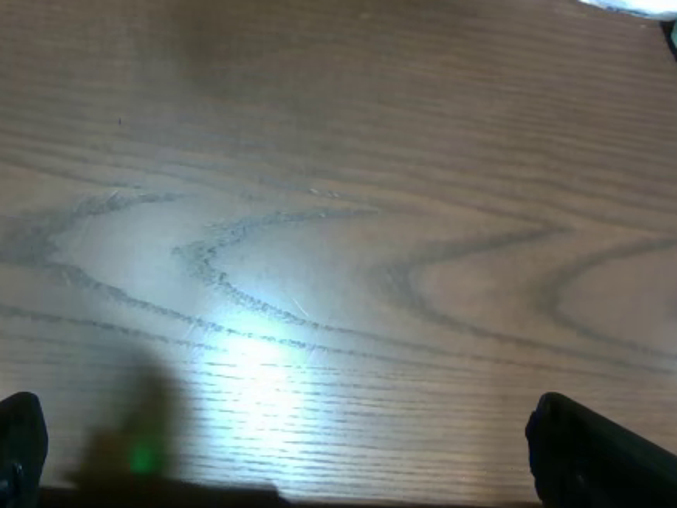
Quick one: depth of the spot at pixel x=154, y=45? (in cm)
22.9 centimeters or so.

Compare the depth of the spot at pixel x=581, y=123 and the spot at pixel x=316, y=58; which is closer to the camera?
I'd say the spot at pixel x=316, y=58.

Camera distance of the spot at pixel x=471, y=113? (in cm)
Looks like 27.4 centimeters.

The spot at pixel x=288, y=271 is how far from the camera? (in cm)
I'd estimate 27.7 centimeters.

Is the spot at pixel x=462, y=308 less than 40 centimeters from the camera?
yes

